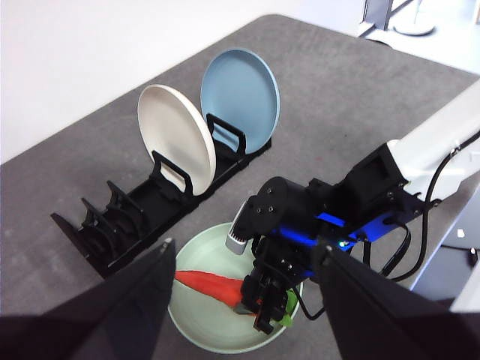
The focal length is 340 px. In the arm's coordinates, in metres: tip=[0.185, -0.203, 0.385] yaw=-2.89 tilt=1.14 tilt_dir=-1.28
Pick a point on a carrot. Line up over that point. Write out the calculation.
Carrot: pixel (211, 282)
Where the gripper would land: below the picture
Error right in the picture: about -0.084 m
Error up in the picture: about 0.178 m
Picture right, in the arm's axes = (cos(yaw), sin(yaw)) = (cos(-2.89), sin(-2.89)) = (-0.969, -0.249)
Picture up, in the arm's axes = (-sin(yaw), cos(yaw)) = (0.249, -0.969)
Move = error right * picture right + error up * picture up = -0.084 * (-0.969, -0.249) + 0.178 * (0.249, -0.969) = (0.126, -0.152) m
Target = tip + move = (0.185, -0.203) + (0.126, -0.152) = (0.311, -0.355) m
Distance to move = sqrt(0.126^2 + (-0.152)^2) = 0.197 m
Lined up before the move (within 0.02 m)? 0.197 >= 0.02, so no
